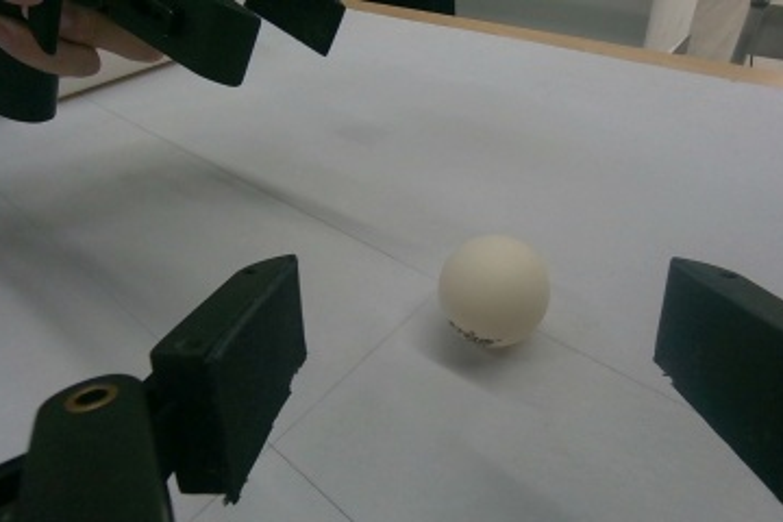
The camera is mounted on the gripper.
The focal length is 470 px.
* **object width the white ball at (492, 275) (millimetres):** 37
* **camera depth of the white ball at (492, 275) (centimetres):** 15.6
